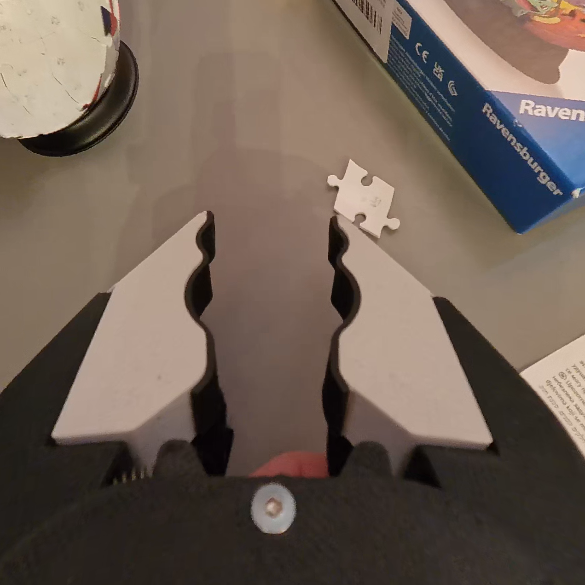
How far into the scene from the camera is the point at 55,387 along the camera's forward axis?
2.74 inches

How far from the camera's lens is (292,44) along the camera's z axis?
203 millimetres

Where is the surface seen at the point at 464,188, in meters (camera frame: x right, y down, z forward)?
(0.082, -0.052, 0.179)

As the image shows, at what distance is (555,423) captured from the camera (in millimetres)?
70

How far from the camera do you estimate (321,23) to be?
20.2 cm

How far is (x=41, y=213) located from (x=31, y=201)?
0.012 m

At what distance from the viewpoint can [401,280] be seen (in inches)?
3.95

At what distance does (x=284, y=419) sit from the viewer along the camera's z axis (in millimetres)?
175

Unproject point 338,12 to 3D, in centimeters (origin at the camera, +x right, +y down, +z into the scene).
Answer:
(2.7, -16.5, 20.1)

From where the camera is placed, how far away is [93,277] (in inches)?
7.81

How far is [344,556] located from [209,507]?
0.018 m

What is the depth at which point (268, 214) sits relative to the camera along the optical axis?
190 millimetres

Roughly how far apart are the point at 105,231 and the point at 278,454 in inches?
5.83

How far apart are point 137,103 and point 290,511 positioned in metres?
0.235

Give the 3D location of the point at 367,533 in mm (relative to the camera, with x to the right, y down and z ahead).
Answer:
(9, 30, 52)

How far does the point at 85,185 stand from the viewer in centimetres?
20.8

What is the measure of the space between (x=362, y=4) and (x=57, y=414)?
0.215m
